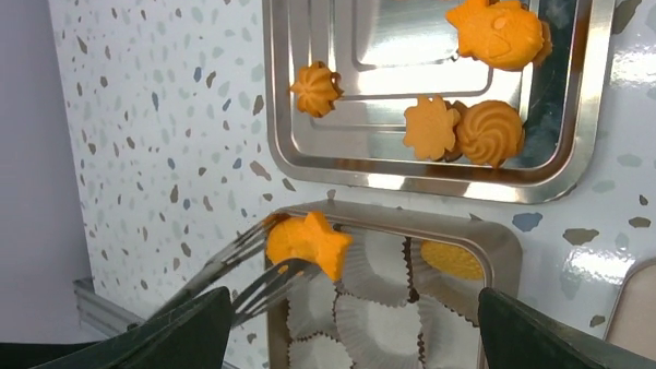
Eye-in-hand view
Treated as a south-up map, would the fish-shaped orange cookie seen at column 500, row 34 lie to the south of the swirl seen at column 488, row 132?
yes
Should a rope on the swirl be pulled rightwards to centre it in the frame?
no
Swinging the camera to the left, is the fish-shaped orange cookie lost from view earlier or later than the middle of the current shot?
earlier
